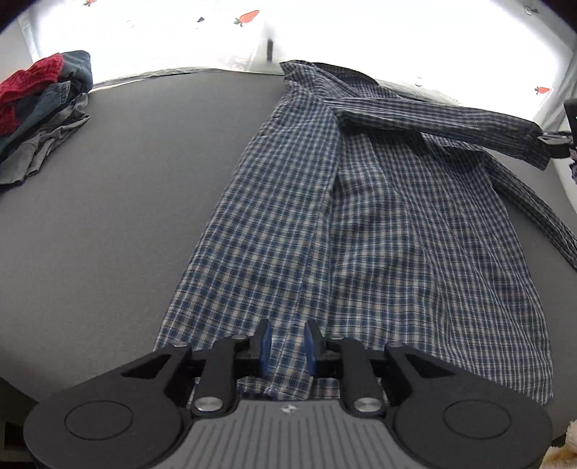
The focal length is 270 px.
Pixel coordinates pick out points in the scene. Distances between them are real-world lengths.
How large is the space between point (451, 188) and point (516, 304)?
0.168m

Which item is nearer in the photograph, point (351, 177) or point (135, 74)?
point (351, 177)

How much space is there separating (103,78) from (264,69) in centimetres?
49.2

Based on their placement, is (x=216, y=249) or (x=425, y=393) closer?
(x=425, y=393)

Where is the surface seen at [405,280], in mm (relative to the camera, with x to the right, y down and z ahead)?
(96, 16, 206)

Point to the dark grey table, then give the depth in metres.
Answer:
(126, 217), 0.244 metres

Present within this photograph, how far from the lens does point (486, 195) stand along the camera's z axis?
29.8cm

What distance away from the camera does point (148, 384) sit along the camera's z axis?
0.065 metres

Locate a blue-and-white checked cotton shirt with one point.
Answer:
(361, 217)

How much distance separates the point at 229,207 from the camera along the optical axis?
229 mm

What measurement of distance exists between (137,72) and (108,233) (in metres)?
0.571

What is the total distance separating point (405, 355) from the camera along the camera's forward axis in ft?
0.287

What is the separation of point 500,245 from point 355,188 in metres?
0.200

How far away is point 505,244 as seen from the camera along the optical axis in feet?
0.844

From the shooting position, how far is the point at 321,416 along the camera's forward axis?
56 millimetres

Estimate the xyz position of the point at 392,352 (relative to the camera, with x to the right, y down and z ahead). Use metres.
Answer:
(0.039, 0.033, 0.090)

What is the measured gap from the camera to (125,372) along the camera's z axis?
7.1 cm

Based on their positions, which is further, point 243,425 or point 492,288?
point 492,288

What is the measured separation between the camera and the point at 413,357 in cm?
8.7
